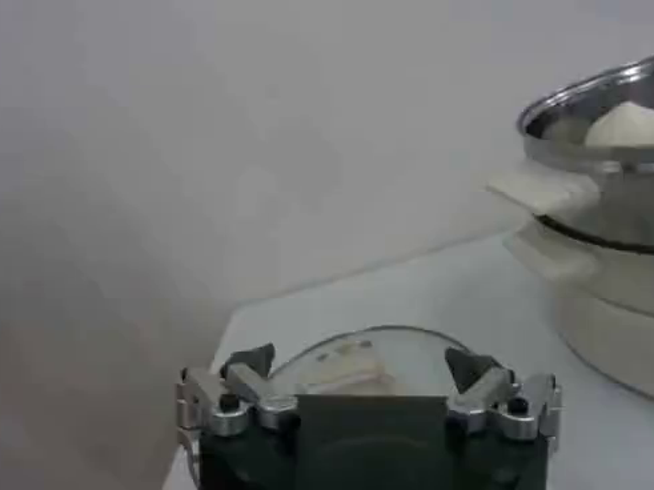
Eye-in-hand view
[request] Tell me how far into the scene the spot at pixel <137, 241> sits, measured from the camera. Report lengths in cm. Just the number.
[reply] 72.7
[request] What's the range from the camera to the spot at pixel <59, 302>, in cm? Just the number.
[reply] 78.8
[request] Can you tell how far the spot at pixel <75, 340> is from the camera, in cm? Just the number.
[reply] 82.2
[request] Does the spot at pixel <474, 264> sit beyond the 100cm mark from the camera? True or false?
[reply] false
